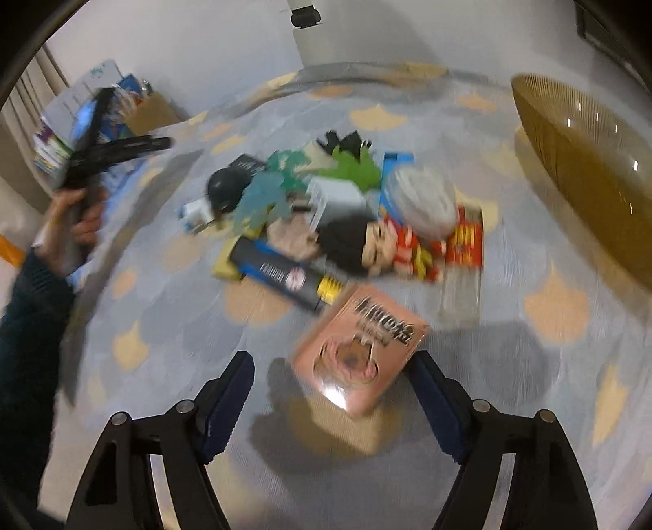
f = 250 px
I'd like the distance from the camera to the pink box at pixel (361, 347). Tell me briefly. Answer: 106 millimeters or so.
Camera distance of the black tube at pixel (281, 273)? Tell me briefly. Answer: Roughly 145 millimeters from the viewpoint.
Taking depth into account, what's the distance between the pink box at pixel (361, 347) and the spot at (460, 196)? Tell me briefly. Answer: approx 128 millimeters
I need the actual distance from the spot at (208, 365) to the black tube at pixel (281, 273), not the on-screen one. Tell me briefly. Answer: 77 millimeters or so.
Determine whether the spot at (460, 196) is positioned farther from the camera than the spot at (452, 299). Answer: Yes.
How far is the spot at (463, 205) from me, looking through this camera? Tell me briefly. Answer: 148 millimeters from the camera.
How much deeper does the spot at (208, 365) sit in the image than the spot at (428, 456)? Tell me briefly. Answer: Around 49 millimeters deeper.
The spot at (300, 476) — depth? Tell me briefly. Answer: The camera is 103 millimeters from the spot at (300, 476).
